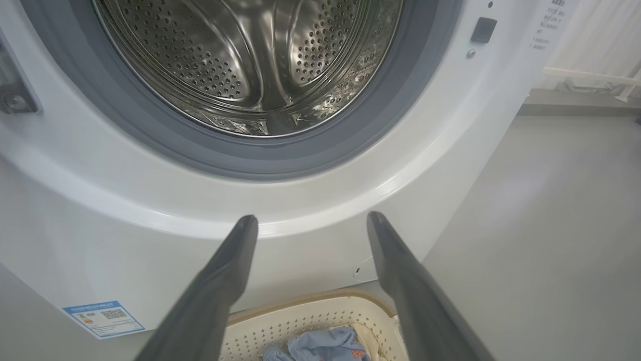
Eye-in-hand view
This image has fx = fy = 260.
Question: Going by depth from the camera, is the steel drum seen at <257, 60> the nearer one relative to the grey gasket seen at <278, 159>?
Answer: Nope

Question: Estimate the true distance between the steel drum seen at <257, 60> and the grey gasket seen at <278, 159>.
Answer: 34.1 centimetres

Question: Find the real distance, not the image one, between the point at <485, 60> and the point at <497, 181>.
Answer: 77.8 centimetres

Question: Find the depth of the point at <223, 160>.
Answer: 26.9 centimetres

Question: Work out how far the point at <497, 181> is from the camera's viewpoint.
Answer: 90.1 centimetres

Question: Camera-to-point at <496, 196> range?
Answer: 83.2 centimetres

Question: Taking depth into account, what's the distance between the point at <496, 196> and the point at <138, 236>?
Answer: 95.7 centimetres

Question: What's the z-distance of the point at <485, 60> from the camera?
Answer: 27.8 centimetres

